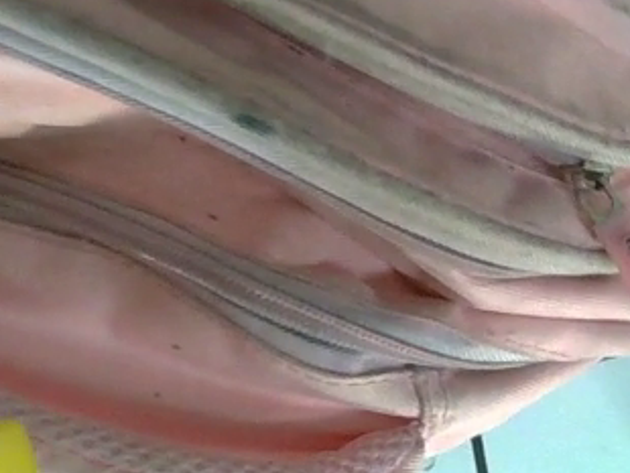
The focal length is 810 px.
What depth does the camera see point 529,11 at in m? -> 0.163
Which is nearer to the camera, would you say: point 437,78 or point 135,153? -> point 437,78
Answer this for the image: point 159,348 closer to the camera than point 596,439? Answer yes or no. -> Yes
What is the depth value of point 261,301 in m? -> 0.169
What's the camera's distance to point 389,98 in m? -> 0.153
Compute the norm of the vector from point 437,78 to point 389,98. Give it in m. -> 0.011
